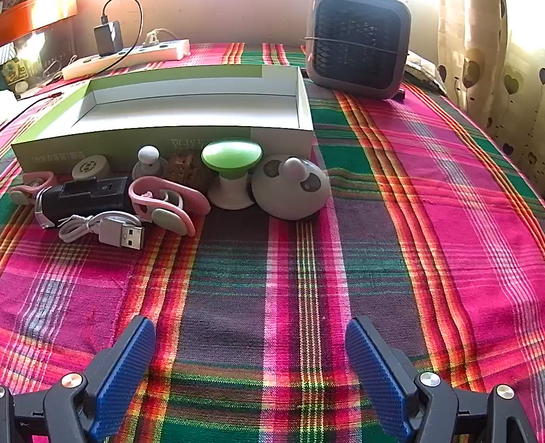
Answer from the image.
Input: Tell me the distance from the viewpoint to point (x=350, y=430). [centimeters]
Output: 8.8 centimeters.
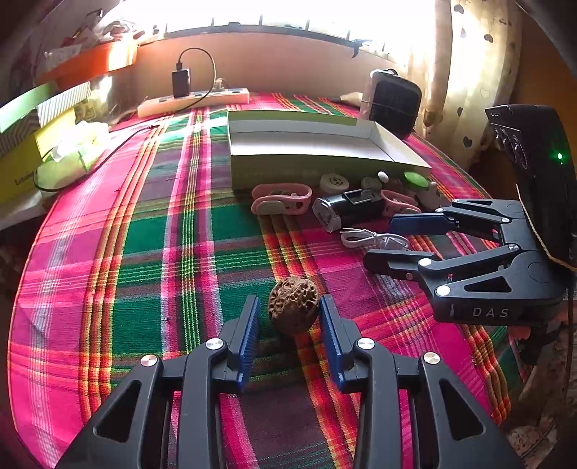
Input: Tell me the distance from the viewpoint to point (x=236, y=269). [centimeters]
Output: 14.3 centimeters.
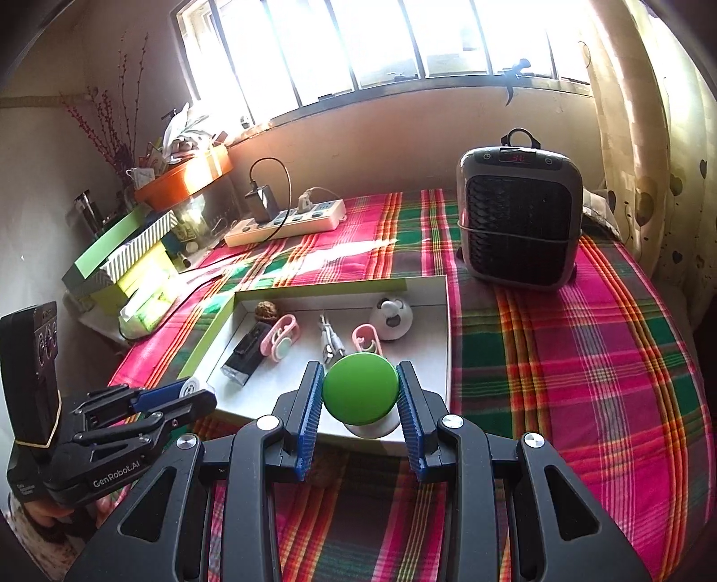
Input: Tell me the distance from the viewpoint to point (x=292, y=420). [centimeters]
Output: 8.1 centimeters.
